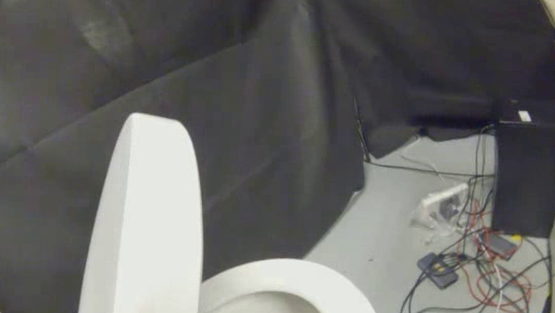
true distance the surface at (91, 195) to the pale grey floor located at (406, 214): 819 mm.
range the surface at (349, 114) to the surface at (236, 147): 489 mm.
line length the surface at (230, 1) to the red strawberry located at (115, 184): Not in frame.
